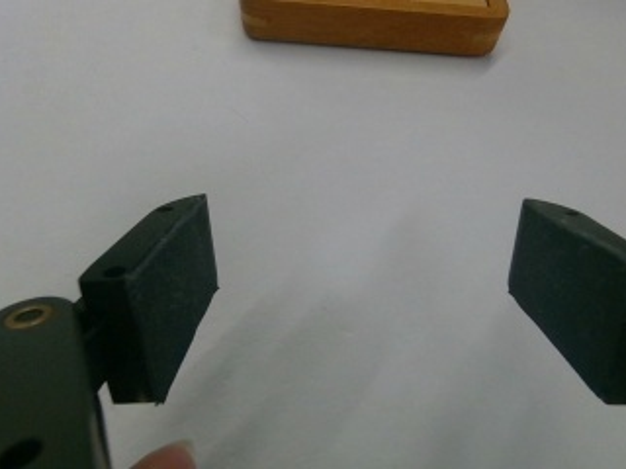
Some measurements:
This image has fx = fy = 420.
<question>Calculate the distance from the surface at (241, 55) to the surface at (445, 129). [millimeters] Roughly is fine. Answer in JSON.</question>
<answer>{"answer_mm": 100}</answer>
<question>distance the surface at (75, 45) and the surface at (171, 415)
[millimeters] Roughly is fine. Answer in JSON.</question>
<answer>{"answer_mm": 171}</answer>
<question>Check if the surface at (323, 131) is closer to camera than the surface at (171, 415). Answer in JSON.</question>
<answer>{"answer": false}</answer>
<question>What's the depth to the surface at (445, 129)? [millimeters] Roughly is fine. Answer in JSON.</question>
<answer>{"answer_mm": 179}</answer>
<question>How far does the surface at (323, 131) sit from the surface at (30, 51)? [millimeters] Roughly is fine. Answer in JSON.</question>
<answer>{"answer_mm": 136}</answer>
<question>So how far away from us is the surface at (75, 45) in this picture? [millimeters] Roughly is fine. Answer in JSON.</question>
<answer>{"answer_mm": 195}</answer>
